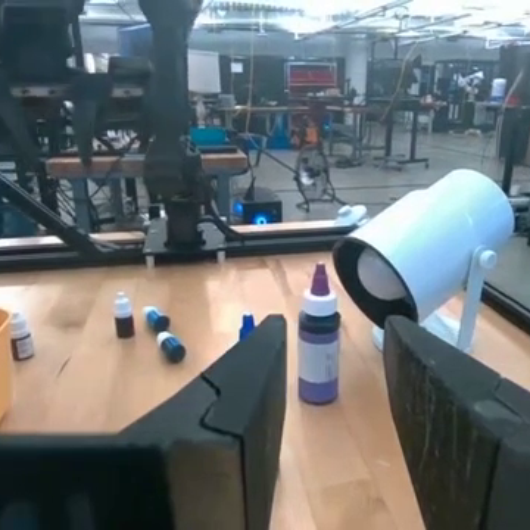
Camera-to-purple-cap bottle at pixel x=320, y=318 range in cm? Roughly is fine. Answer in JSON.

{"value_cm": 38}

